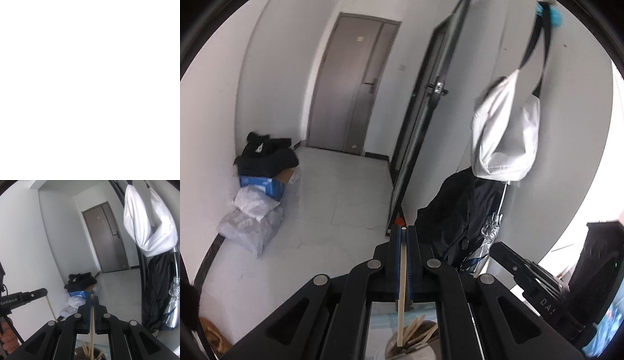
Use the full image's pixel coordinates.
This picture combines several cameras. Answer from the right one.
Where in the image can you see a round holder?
[392,343]

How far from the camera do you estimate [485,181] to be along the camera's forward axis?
0.440 m

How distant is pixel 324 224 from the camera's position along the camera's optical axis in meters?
1.072

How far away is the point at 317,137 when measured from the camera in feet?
6.906

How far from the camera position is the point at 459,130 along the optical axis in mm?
748

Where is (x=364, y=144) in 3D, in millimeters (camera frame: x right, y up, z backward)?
(-515, 612, -2287)

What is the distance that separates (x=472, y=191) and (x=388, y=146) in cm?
203.7

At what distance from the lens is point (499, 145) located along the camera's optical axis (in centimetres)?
39.0

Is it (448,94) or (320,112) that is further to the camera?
(320,112)

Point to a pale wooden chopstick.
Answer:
(401, 304)

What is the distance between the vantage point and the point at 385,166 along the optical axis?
225.9 cm

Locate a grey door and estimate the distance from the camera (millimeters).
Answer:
[349,88], 1847 millimeters

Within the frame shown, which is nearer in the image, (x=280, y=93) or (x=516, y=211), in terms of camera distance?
(x=516, y=211)

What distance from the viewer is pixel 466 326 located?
3.9cm

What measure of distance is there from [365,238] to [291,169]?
77.6 centimetres

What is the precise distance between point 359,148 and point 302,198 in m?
1.291

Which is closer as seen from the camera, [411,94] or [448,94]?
[448,94]

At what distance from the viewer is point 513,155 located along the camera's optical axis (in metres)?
0.327

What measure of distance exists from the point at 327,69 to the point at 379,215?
1.937 metres

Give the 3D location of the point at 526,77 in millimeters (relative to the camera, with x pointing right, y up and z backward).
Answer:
(375, 333, -325)
